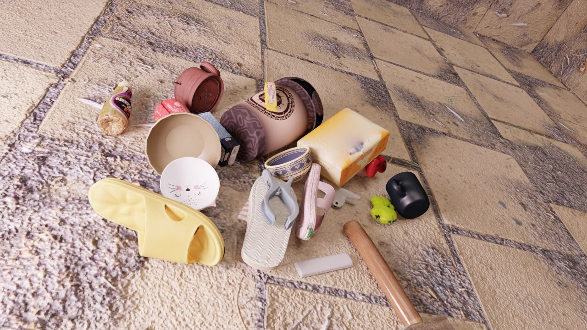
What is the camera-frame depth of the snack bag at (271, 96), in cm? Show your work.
Edges: (269, 81), (271, 111)
True size across the line of sight ~ 6.9 cm
Size in the image = sqrt((271 - 269)**2 + (111 - 81)**2) = 30 px
Focal length ~ 420 px
Distance from the camera = focal length * true size / size in the image = 420 * 6.9 / 30 = 96.6 cm
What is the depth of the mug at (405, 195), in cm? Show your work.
Edges: (395, 174), (420, 216)
True size across the line of sight ~ 12.2 cm
Size in the image = sqrt((420 - 395)**2 + (216 - 174)**2) = 49 px
Distance from the camera = focal length * true size / size in the image = 420 * 12.2 / 49 = 104.6 cm
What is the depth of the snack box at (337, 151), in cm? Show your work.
Edges: (321, 174), (379, 125)
True size across the line of sight ~ 19.1 cm
Size in the image = sqrt((379 - 321)**2 + (174 - 125)**2) = 76 px
Distance from the camera = focal length * true size / size in the image = 420 * 19.1 / 76 = 105.6 cm
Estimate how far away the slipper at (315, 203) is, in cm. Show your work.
Edges: (319, 165), (304, 240)
True size across the line of sight ~ 17.0 cm
Size in the image = sqrt((319 - 304)**2 + (240 - 165)**2) = 76 px
Distance from the camera = focal length * true size / size in the image = 420 * 17.0 / 76 = 93.9 cm
